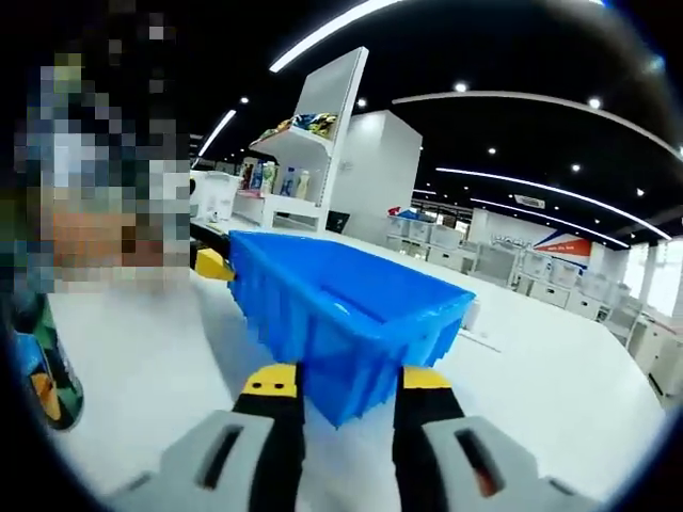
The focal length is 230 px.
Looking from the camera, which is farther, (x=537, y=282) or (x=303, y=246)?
(x=537, y=282)

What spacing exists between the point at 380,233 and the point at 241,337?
105.97 inches

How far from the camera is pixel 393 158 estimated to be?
117.42 inches

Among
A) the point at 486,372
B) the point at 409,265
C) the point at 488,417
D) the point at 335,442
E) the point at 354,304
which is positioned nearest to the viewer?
the point at 335,442

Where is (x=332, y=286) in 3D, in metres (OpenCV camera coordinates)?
(-0.030, 0.044, 0.326)

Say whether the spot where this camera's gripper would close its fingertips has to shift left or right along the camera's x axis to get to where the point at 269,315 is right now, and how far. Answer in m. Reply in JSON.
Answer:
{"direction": "left", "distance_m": 0.072}

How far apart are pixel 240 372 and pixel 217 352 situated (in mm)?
35

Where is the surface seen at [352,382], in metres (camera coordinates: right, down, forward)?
(0.000, 0.053, 0.084)

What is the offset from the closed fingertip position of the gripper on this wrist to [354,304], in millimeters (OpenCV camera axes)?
(-9, 9, 167)

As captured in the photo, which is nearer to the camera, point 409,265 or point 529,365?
point 529,365

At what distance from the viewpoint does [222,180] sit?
93.6 centimetres

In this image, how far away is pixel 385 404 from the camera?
0.15 m

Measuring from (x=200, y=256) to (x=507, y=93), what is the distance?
3.02 meters

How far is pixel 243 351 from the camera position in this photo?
181 mm

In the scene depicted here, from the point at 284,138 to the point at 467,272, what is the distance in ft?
6.71

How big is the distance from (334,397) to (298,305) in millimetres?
52

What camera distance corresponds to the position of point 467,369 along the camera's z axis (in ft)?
0.71

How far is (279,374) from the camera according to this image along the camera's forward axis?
0.288ft

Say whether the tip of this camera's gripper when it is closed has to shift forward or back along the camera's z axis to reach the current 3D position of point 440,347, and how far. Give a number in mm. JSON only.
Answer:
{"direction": "forward", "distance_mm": 26}

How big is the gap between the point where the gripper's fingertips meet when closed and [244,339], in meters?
0.14

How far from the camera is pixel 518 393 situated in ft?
0.54

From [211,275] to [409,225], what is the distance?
2.61 m

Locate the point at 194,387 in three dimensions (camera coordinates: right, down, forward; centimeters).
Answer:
(-12.0, 10.0, 11.6)

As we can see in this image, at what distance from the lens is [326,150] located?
1159mm

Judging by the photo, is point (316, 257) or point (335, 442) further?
point (316, 257)

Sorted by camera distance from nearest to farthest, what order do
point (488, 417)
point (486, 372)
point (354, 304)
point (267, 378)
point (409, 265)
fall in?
point (267, 378) < point (488, 417) < point (486, 372) < point (354, 304) < point (409, 265)

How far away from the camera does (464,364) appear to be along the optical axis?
0.23 m
